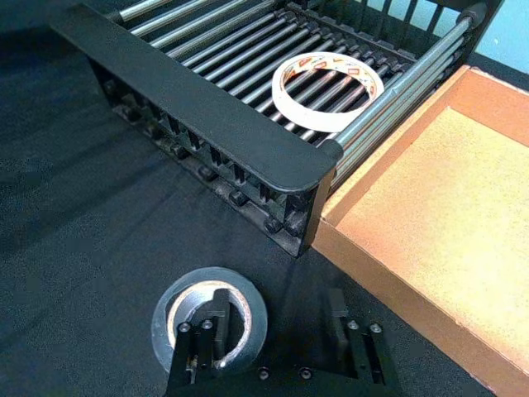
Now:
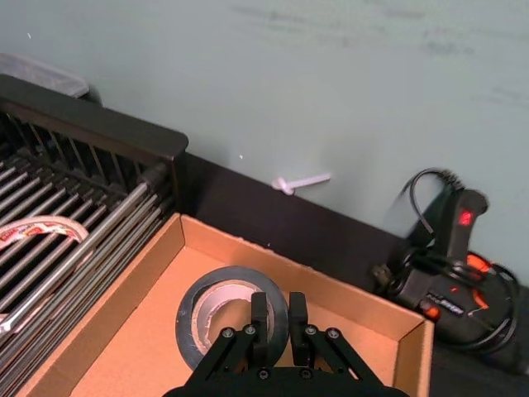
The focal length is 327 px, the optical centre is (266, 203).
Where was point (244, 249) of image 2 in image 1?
out of view
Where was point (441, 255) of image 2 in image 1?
out of view
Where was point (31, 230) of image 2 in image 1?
[319, 63]
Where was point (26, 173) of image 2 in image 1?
[294, 24]
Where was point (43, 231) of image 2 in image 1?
[326, 66]
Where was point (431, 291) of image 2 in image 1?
out of view
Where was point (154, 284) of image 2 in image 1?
[424, 130]
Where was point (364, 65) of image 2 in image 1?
out of view
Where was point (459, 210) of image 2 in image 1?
out of view
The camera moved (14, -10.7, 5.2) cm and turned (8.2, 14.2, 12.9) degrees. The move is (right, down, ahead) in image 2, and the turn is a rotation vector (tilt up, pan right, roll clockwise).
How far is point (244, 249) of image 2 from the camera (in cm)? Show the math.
Same point in image 1: out of view, so can't triangulate
Estimated depth ≈ 25.1 cm
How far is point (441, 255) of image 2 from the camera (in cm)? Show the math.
Same point in image 1: out of view, so can't triangulate
Estimated depth ≈ 23.2 cm
